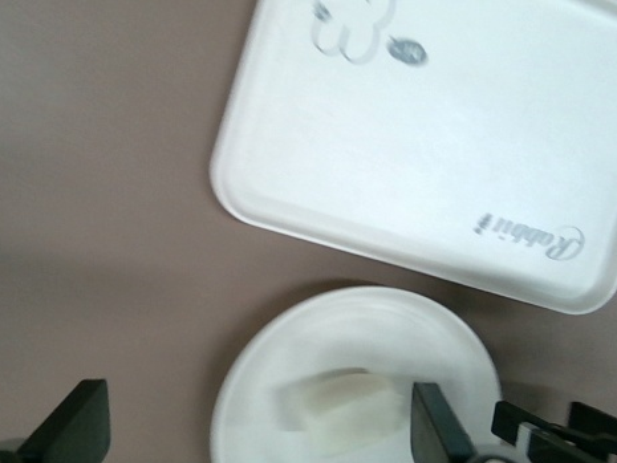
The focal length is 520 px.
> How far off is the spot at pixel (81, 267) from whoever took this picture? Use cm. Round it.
It's about 32 centimeters away.
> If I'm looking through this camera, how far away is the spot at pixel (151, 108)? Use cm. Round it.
Maybe 32 centimeters.
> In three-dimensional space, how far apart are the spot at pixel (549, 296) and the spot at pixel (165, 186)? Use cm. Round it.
Estimated: 29 centimeters.
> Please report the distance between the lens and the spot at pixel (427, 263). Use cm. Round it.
The depth is 36 centimeters.
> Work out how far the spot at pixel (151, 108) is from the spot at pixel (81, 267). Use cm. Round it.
Roughly 11 centimeters.
